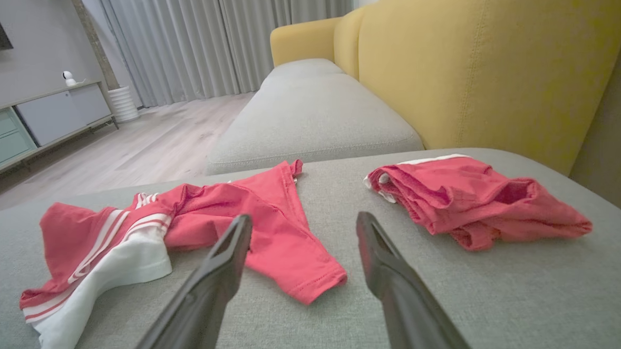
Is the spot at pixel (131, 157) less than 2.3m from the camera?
Yes
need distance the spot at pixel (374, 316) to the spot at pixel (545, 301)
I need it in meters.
0.132
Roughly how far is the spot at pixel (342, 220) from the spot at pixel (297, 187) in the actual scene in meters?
0.101
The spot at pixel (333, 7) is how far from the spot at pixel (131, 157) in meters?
2.840
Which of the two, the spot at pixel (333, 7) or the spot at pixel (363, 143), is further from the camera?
spot at pixel (333, 7)
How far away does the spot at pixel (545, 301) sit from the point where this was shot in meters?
0.188
